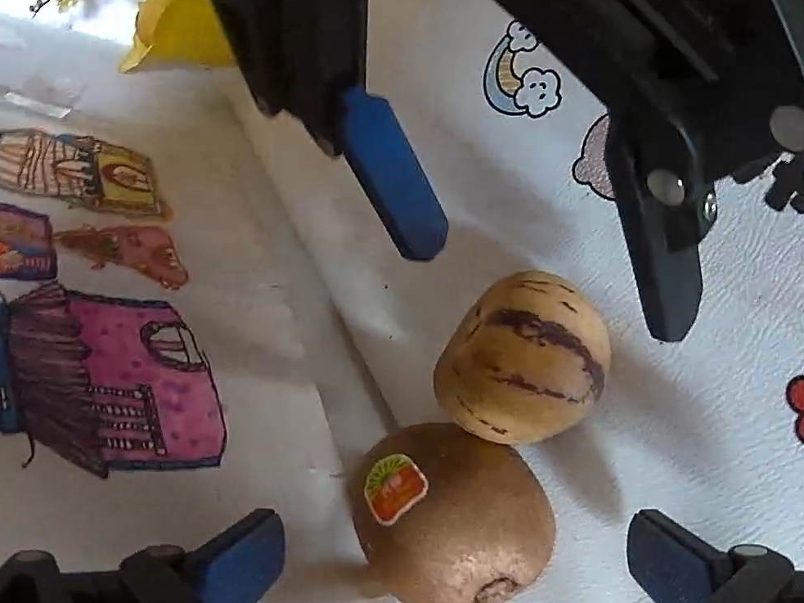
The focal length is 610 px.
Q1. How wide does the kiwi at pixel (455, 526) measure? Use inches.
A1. 2.0

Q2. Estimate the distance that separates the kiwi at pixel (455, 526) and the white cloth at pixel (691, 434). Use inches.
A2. 2.7

